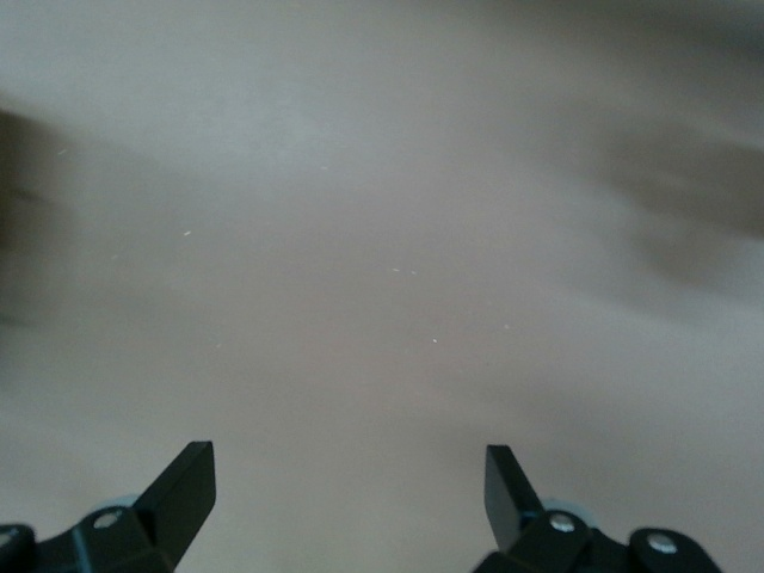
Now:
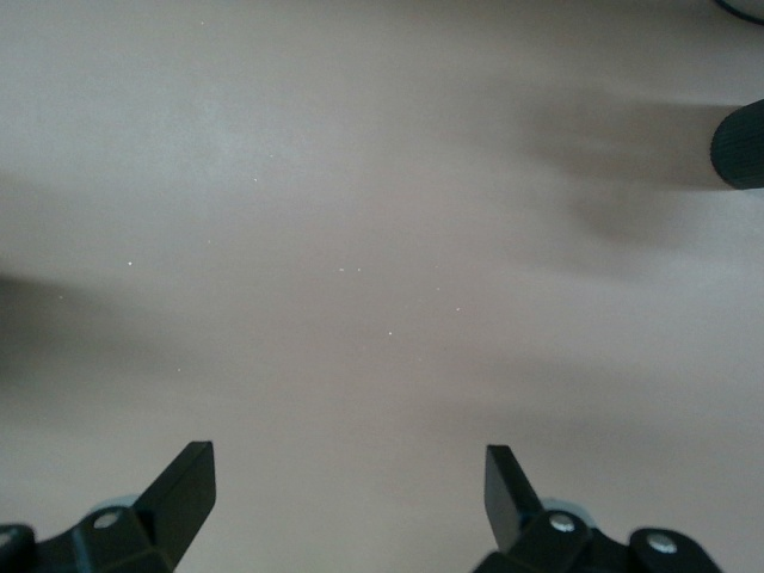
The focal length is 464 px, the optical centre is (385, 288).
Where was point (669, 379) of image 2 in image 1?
[711, 428]
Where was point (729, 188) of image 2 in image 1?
out of view
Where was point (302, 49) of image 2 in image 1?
[390, 44]
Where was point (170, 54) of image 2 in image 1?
[258, 32]
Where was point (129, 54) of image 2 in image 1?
[218, 26]
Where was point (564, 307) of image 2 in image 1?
[614, 340]
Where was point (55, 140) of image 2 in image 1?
[133, 102]
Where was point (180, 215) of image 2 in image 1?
[244, 192]
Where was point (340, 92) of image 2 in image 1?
[422, 92]
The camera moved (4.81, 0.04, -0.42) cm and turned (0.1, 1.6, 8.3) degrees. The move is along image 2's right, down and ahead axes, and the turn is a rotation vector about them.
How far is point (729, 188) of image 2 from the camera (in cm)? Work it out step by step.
Match in image 1: out of view, so can't triangulate
Depth ≈ 54.7 cm
